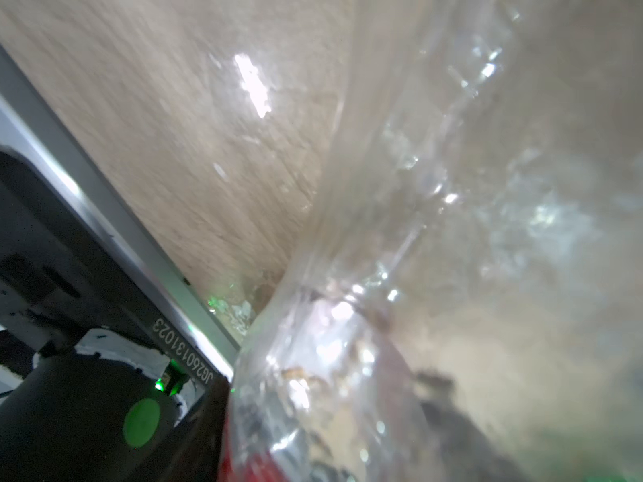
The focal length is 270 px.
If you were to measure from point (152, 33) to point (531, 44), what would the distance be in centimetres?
8.3

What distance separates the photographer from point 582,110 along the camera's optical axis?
0.059 m

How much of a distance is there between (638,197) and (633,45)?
0.118 feet

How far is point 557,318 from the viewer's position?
3.71 inches

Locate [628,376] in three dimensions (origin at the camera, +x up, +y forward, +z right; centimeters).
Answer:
(-4.9, 10.5, 11.9)

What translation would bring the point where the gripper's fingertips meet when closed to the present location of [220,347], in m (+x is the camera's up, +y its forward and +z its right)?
(0.000, 0.038, -0.049)

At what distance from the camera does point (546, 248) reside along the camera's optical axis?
0.080m

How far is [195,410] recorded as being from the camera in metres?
0.077

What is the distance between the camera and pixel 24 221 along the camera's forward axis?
87mm

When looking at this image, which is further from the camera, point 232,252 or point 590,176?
point 232,252

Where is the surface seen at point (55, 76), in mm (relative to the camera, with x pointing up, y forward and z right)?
(40, 70, -69)

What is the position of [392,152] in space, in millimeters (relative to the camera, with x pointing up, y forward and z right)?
(22, 70, 18)

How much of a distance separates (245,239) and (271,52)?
2.08 inches

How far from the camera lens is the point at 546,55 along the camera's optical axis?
0.179ft

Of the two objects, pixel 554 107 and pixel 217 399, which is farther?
pixel 217 399

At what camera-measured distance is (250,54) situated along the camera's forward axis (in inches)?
2.41

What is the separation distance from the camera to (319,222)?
0.084 m

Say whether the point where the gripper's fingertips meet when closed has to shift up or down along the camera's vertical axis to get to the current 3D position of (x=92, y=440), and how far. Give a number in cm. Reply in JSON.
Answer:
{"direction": "down", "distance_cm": 1.7}

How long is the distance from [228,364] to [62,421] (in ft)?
0.201

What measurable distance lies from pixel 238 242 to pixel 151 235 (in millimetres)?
32

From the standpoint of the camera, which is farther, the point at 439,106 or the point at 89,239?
the point at 89,239

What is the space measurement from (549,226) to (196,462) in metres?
0.111

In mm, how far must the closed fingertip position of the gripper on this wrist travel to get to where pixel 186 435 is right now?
43

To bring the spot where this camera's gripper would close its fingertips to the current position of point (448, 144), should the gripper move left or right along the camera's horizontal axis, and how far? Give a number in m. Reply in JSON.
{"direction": "right", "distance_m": 0.032}

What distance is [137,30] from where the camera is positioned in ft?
0.201
